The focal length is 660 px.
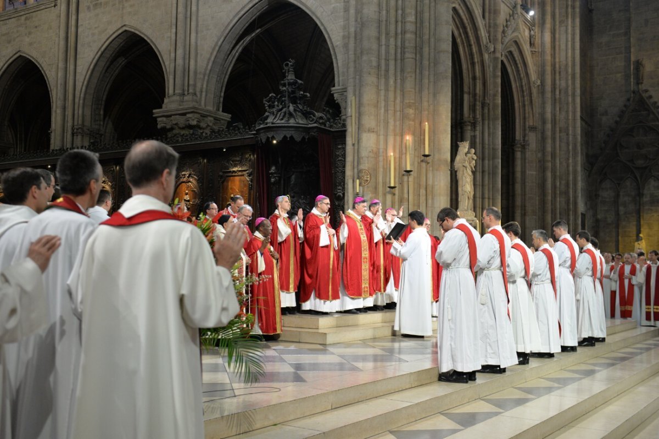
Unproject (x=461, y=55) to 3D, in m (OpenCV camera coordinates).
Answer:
(3.85, -4.78, 19.25)

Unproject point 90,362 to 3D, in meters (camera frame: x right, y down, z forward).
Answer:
(-0.98, 0.59, 2.71)

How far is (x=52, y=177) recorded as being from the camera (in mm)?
3771

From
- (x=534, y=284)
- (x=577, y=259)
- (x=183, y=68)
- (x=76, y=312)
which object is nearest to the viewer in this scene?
(x=76, y=312)

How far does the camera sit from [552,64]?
938 inches

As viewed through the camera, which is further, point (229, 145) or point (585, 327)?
point (229, 145)

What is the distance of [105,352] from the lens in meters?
2.72

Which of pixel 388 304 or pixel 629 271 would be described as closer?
pixel 388 304

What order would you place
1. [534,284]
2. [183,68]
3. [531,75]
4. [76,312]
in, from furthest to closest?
1. [531,75]
2. [183,68]
3. [534,284]
4. [76,312]

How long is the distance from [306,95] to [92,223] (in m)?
11.4

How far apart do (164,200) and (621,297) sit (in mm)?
14768

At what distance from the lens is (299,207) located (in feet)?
48.8

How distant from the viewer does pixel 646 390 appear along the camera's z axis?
27.6 feet

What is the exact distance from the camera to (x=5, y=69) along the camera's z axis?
22000mm

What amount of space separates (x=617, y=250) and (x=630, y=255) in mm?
10555

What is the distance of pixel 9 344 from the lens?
3.07 meters

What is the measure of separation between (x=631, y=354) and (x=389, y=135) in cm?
620

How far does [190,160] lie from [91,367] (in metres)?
14.6

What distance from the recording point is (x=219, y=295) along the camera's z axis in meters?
2.70

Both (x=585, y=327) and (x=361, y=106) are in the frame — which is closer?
(x=585, y=327)

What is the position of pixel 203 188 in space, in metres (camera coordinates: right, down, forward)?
(-3.16, -0.78, 16.58)

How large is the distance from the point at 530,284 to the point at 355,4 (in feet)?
26.5

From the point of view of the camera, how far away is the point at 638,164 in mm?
25188
